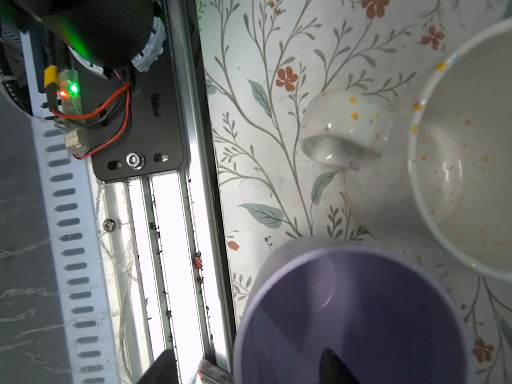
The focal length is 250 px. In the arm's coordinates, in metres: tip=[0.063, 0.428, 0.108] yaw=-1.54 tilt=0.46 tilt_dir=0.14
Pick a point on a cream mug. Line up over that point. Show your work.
Cream mug: at (484, 166)
Going straight down, the gripper lands at: (245, 362)
Offset right in the picture ≈ 0.142 m
Offset up in the picture ≈ 0.080 m
Picture right, in the arm's axes = (cos(yaw), sin(yaw)) = (cos(-1.54), sin(-1.54)) = (0.031, -1.000)
Picture up, in the arm's axes = (-sin(yaw), cos(yaw)) = (1.000, 0.031)
Move = offset right × picture right + offset up × picture up = 0.142 × (0.031, -1.000) + 0.080 × (1.000, 0.031) = (0.084, -0.140) m
Goal = tip + move = (0.063, 0.428) + (0.084, -0.140) = (0.147, 0.288) m
Length of the move = √(0.084² + (-0.140)²) = 0.163 m
Lined up to begin with (within 0.02 m)? 0.163 ≥ 0.02, so no
